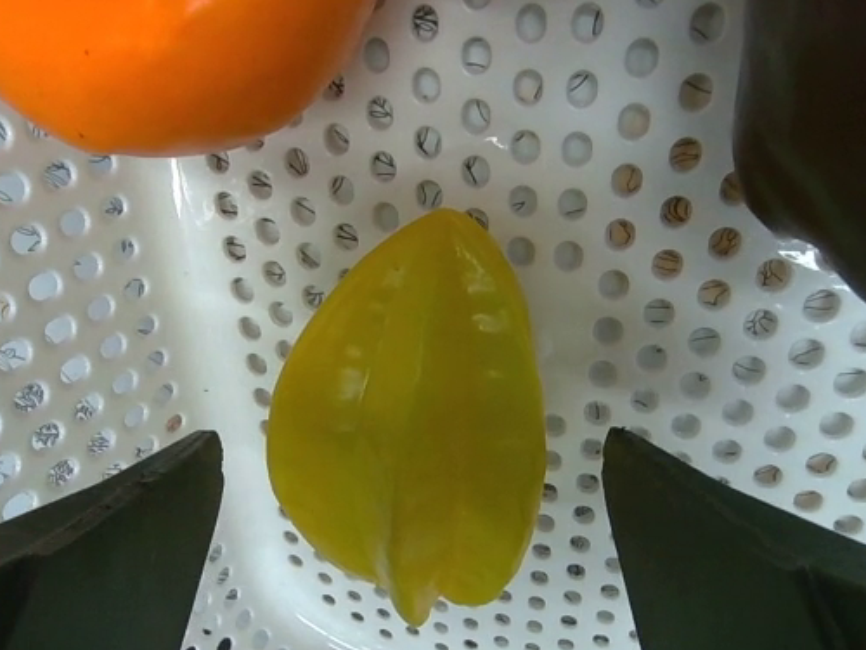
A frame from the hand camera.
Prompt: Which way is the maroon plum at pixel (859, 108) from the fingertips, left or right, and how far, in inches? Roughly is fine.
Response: Roughly 2in to the right.

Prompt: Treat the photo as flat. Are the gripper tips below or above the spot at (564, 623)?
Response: In the photo, the gripper tips are above the spot at (564, 623).

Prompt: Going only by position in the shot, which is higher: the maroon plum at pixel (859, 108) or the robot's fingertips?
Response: The maroon plum at pixel (859, 108) is higher in the shot.

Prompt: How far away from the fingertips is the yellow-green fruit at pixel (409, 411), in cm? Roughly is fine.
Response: Looks like 3cm.

